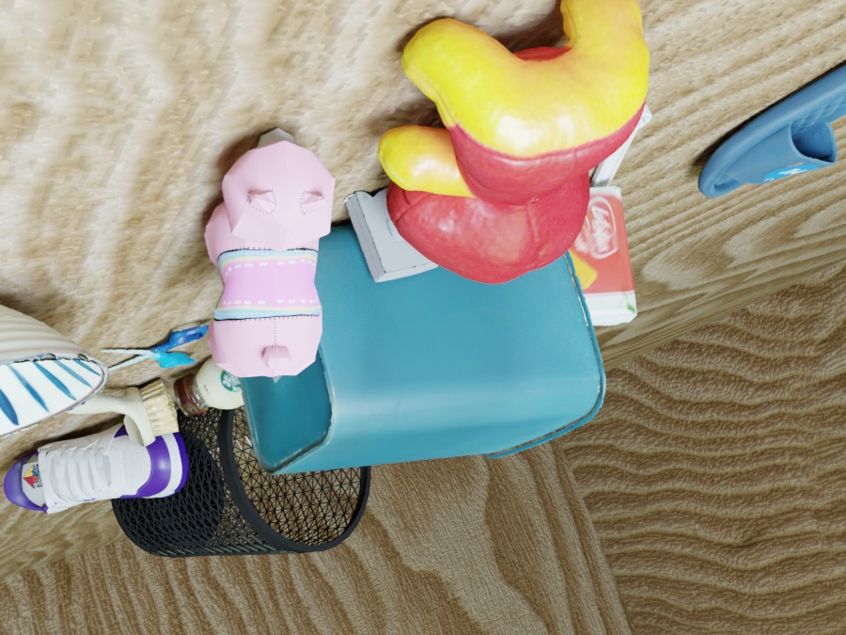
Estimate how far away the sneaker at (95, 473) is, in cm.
91.6
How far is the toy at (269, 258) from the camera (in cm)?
48.7
